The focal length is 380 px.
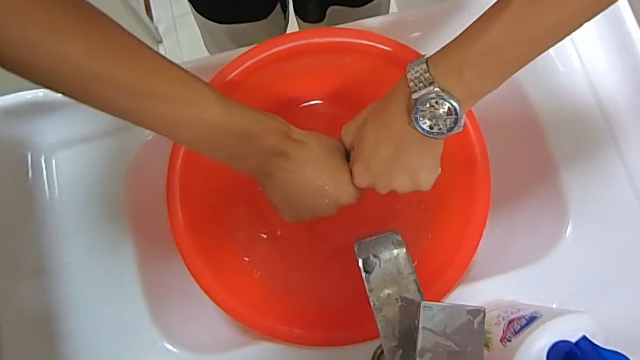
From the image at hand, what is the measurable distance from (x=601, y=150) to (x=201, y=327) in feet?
1.793

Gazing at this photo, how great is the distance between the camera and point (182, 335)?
0.443m

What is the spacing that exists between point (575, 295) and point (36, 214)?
2.123 ft

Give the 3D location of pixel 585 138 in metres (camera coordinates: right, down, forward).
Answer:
(0.344, -0.054, 0.474)

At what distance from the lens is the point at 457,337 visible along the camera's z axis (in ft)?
0.829

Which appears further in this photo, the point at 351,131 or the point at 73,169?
the point at 73,169

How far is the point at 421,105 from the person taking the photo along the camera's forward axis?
0.314 m

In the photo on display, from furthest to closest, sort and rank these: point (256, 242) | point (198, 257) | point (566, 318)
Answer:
point (256, 242) > point (198, 257) > point (566, 318)

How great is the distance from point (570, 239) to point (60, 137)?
654 mm

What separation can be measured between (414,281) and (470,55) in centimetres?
18.3

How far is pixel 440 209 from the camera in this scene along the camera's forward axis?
1.413 ft

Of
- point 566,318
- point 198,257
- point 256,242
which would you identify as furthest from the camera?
point 256,242

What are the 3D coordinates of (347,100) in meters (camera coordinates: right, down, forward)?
(0.035, -0.097, 0.455)

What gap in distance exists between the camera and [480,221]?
416 millimetres

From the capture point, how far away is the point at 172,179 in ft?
1.280

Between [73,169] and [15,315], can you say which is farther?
[73,169]

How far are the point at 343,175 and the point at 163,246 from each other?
0.831 ft

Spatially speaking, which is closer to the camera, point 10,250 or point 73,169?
point 10,250

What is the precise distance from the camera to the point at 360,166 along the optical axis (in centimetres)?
36.4

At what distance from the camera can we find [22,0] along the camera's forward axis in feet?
0.718

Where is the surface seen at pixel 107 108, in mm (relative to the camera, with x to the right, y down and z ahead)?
(-152, -52, 278)

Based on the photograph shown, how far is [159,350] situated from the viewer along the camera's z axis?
1.440 ft

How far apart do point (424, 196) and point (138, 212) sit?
0.348m
